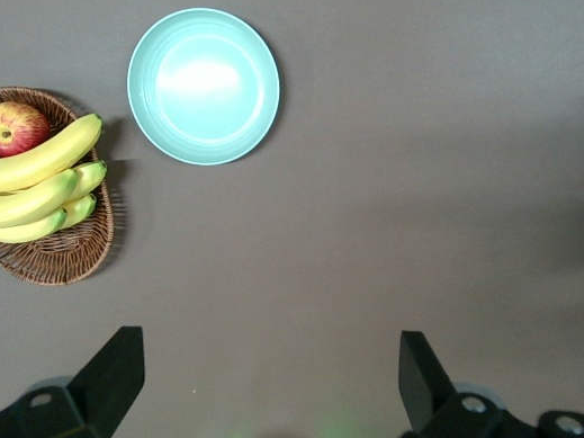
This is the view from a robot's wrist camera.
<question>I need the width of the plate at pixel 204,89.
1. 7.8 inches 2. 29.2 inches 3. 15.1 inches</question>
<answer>1. 7.8 inches</answer>
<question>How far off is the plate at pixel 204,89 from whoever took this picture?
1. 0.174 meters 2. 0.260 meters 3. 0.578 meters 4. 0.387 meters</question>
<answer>3. 0.578 meters</answer>
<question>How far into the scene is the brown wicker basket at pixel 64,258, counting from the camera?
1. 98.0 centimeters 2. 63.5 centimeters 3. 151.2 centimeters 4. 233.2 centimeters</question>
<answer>2. 63.5 centimeters</answer>
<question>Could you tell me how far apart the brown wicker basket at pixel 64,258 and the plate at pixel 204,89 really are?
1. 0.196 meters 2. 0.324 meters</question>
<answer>2. 0.324 meters</answer>
